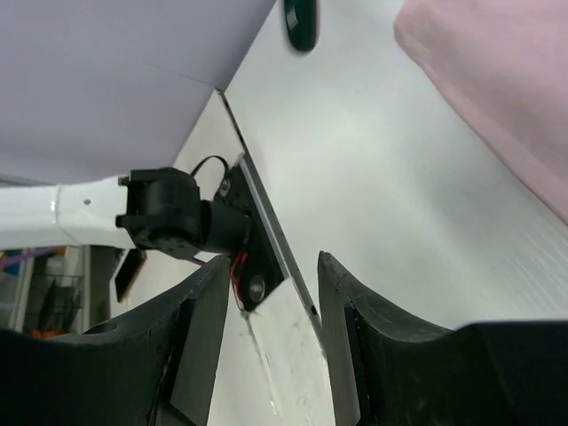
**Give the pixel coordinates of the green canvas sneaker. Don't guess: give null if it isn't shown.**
null

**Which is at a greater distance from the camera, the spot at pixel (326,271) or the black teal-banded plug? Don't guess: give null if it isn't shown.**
null

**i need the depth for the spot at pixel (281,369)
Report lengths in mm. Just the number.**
348

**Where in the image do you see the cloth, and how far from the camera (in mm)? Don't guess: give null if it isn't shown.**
(497,89), 232 mm

